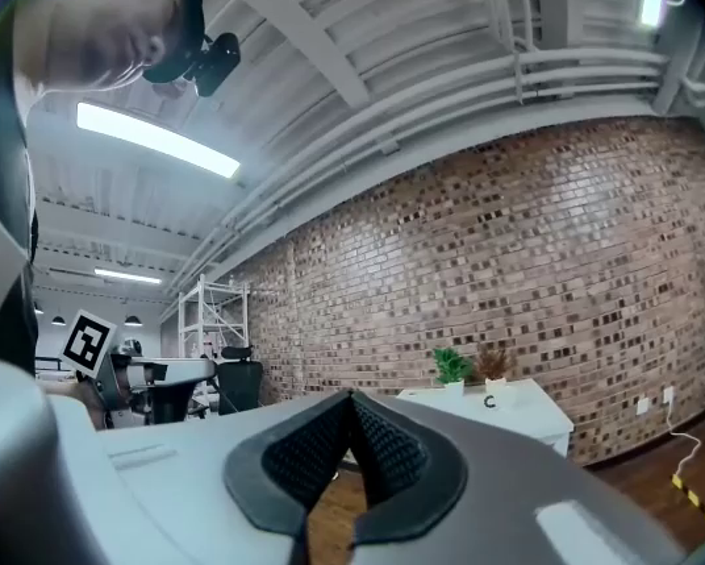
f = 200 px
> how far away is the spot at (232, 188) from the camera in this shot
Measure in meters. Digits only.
2.018
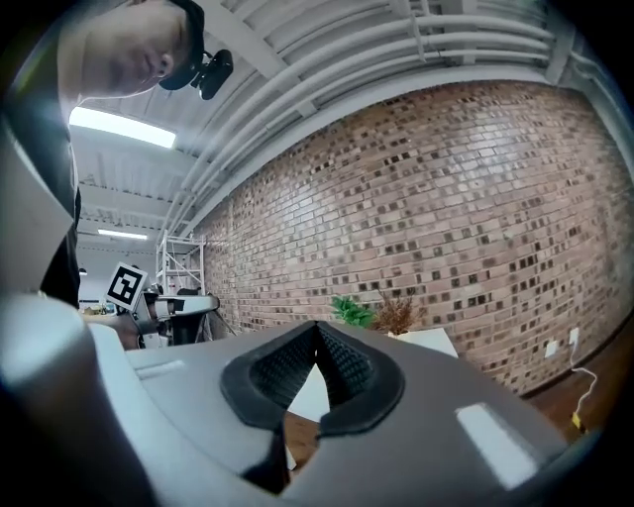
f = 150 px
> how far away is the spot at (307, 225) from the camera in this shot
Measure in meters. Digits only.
1.080
